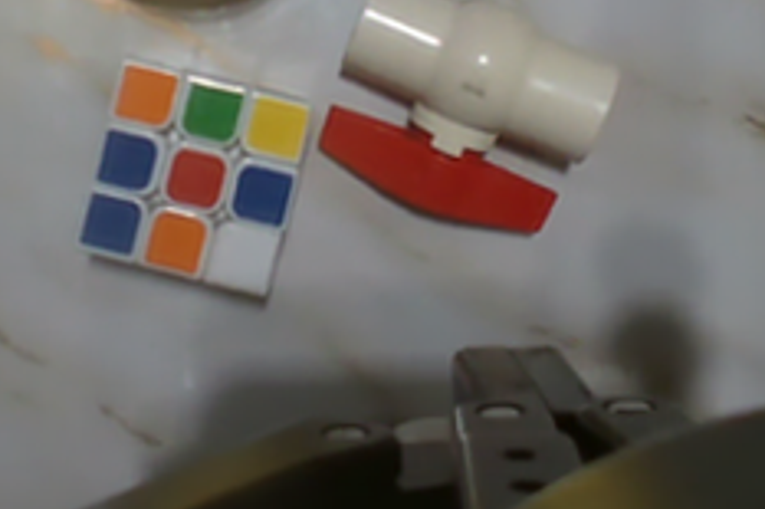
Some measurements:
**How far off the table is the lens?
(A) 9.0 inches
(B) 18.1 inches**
(B) 18.1 inches

